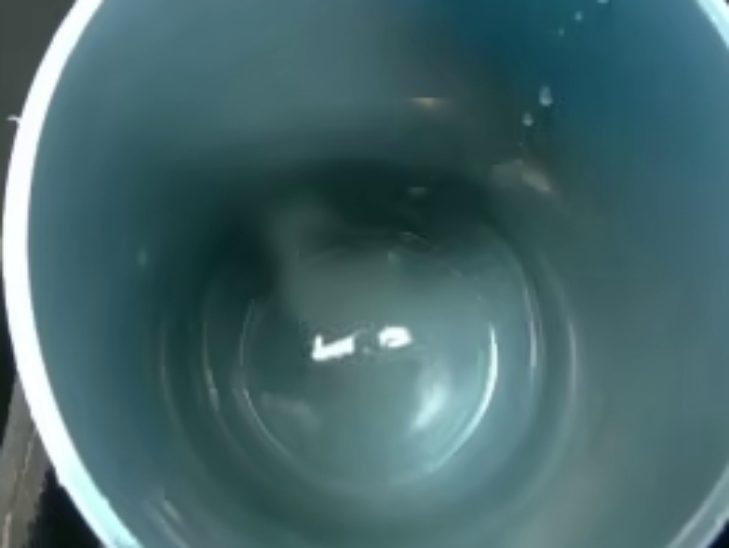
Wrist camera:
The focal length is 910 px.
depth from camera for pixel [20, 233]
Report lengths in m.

I'd say 0.069m.

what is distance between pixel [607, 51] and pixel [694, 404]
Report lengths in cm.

I'd say 3.5cm.

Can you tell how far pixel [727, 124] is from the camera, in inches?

I'd estimate 3.2in.

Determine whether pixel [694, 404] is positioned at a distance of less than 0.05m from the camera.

No.

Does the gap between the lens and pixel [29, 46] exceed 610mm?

No.

